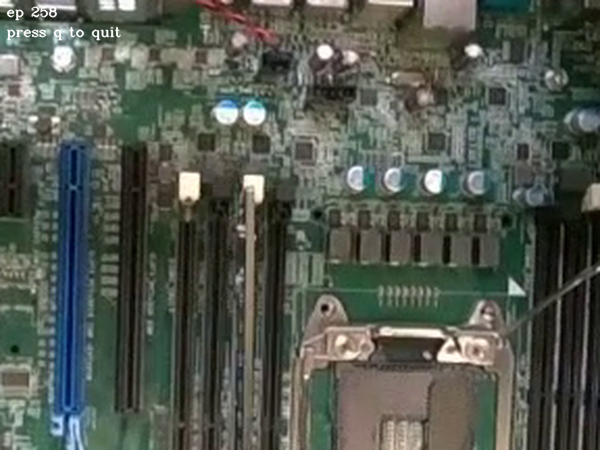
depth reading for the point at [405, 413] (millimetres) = 288
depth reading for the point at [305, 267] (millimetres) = 286
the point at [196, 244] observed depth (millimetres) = 278
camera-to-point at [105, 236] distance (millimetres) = 275
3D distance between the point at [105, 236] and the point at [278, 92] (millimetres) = 77
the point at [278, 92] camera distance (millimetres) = 288
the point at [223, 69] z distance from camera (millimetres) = 285
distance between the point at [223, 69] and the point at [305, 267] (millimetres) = 73
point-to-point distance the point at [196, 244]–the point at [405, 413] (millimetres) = 93
